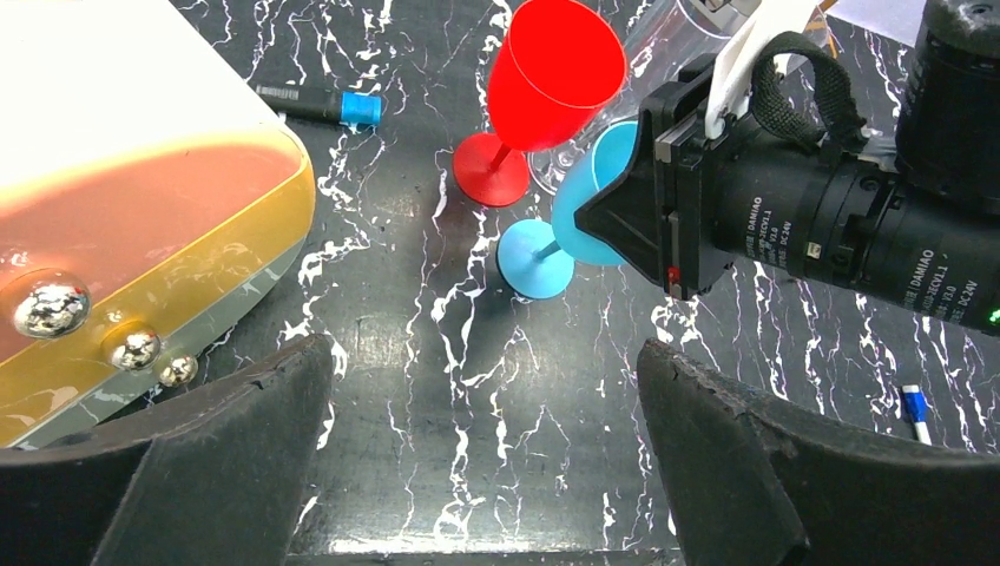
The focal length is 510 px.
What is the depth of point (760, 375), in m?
0.51
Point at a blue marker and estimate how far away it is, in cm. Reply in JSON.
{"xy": [914, 401], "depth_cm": 55.9}
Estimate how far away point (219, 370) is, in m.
0.36
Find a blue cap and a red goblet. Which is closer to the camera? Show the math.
Blue cap: pixel (359, 105), depth ≈ 43.2 cm
Red goblet: pixel (560, 67), depth ≈ 37.1 cm
Compare the depths: 37.1 < 43.2
Answer: red goblet
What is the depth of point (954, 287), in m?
0.16
